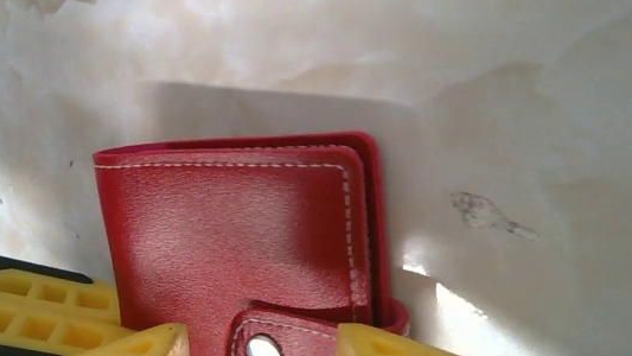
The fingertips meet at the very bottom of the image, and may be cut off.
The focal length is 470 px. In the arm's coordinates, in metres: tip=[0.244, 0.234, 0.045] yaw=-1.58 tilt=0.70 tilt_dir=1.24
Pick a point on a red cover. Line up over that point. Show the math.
Red cover: pixel (242, 239)
Going straight down, the gripper lands at: (312, 308)
Gap right in the picture ≈ -0.018 m
Gap up in the picture ≈ 0.013 m
Picture right, in the arm's axes = (cos(yaw), sin(yaw)) = (cos(-1.58), sin(-1.58)) = (-0.009, -1.000)
Picture up, in the arm's axes = (-sin(yaw), cos(yaw)) = (1.000, -0.009)
Move = gap right · picture right + gap up · picture up = -0.018 · (-0.009, -1.000) + 0.013 · (1.000, -0.009) = (0.013, 0.018) m
New position = tip + move = (0.244, 0.234) + (0.013, 0.018) = (0.257, 0.252) m
Distance to move = √(0.013² + 0.018²) = 0.022 m
Lined up already (within 0.02 m)? 0.022 ≥ 0.02, so no
